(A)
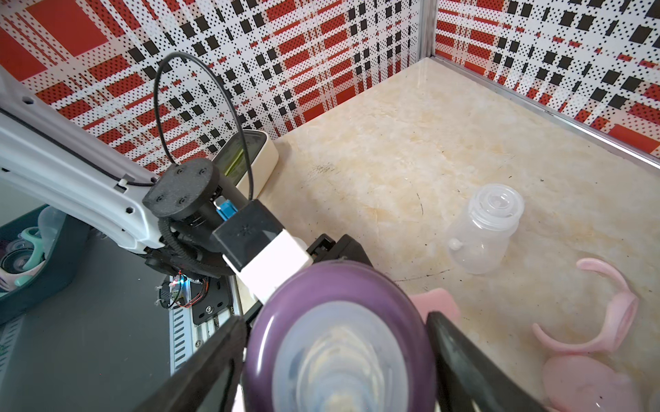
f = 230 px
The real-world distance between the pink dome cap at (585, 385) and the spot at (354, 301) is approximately 34 cm.
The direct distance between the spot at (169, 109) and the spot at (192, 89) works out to 7 cm.
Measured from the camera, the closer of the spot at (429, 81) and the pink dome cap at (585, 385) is the pink dome cap at (585, 385).
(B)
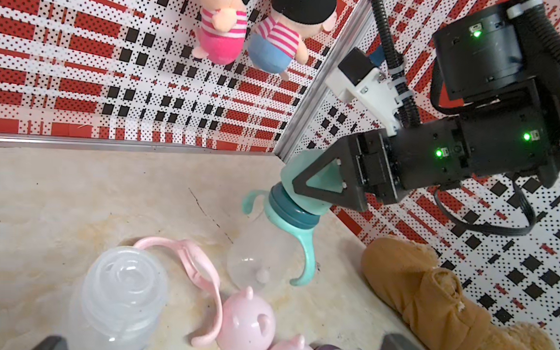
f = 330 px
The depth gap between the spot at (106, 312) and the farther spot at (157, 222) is 27 cm.
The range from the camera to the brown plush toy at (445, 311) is 54 cm.
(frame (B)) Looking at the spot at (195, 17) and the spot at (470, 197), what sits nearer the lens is the spot at (195, 17).
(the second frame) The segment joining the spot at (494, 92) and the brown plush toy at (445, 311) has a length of 37 cm.
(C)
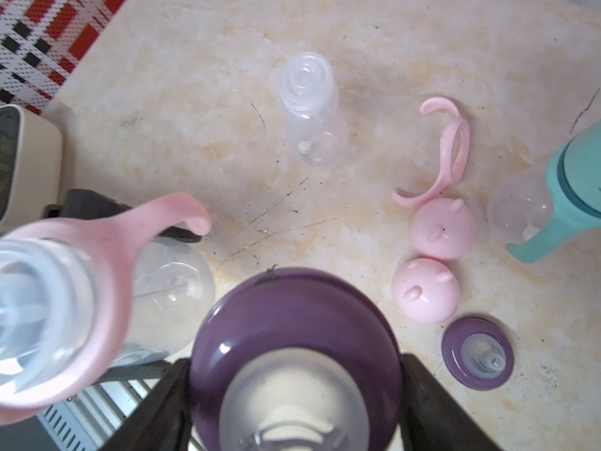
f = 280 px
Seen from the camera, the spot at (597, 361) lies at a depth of 30 cm.
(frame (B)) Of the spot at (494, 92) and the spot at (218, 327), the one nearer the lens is the spot at (494, 92).
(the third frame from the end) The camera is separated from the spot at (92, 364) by 41 cm.
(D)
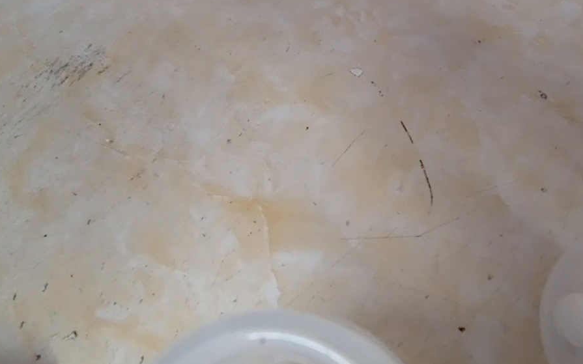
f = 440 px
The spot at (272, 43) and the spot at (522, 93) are 15 cm apart.
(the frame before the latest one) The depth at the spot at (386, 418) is 8 cm.
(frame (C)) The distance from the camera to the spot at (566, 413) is 29 cm.
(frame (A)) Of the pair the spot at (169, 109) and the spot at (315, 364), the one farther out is the spot at (169, 109).
